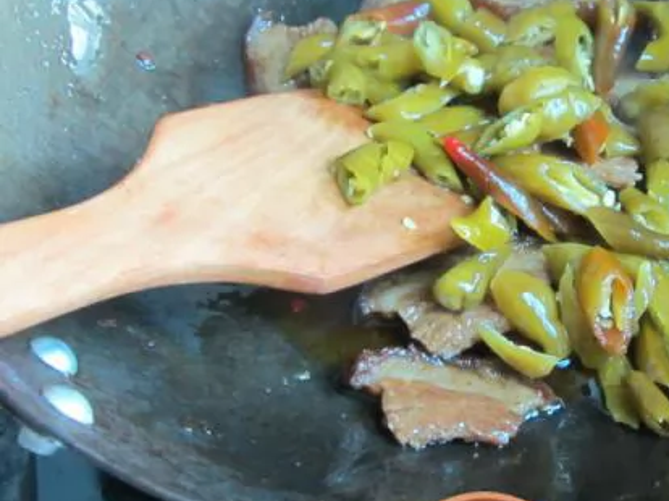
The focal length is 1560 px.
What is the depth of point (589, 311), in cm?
47.9
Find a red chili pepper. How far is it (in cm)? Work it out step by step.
Position in the image: (500, 188)
Edge pixels: (441, 139), (555, 235)
Size in the image = sqrt((555 - 441)**2 + (235 - 139)**2) = 149 px
Physical size ~ 4.8 cm
Depth = focal length * physical size / size in the image = 1560 * 4.8 / 149 = 50.3 cm
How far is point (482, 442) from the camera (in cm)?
47.1
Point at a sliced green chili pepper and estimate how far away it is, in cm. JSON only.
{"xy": [642, 235], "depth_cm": 49.0}
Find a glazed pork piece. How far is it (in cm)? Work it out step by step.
Position in the image: (448, 396)
Edge pixels: (349, 380), (555, 409)
Size in the image = sqrt((555 - 349)**2 + (409 - 380)**2) = 208 px
Physical size ~ 6.4 cm
Depth = focal length * physical size / size in the image = 1560 * 6.4 / 208 = 48.0 cm
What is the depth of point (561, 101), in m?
0.512
